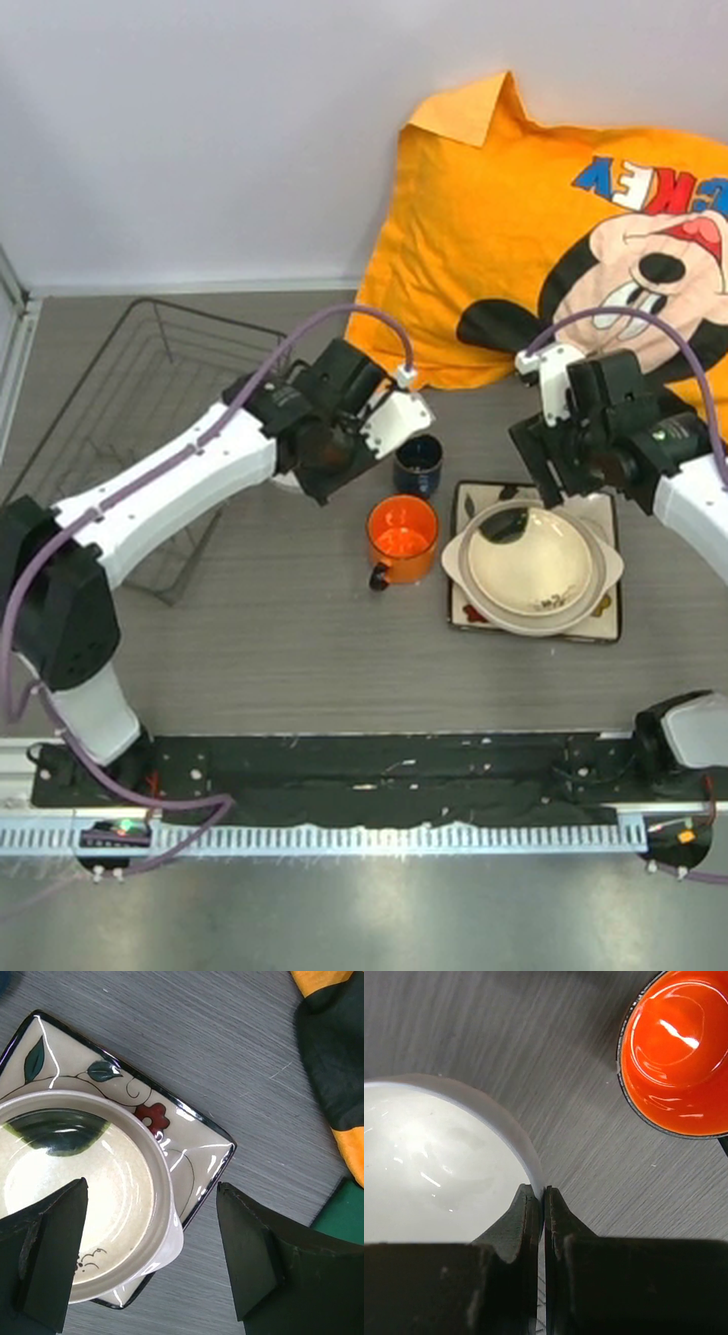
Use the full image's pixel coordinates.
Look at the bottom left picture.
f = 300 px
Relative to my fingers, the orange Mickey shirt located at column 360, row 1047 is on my right.
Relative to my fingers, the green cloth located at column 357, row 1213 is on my right.
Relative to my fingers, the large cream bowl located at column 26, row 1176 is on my left.
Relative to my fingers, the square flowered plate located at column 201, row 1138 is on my right.
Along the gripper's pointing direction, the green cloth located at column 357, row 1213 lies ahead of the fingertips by 7.2 cm.
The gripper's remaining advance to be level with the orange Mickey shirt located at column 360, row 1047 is 14.1 cm.
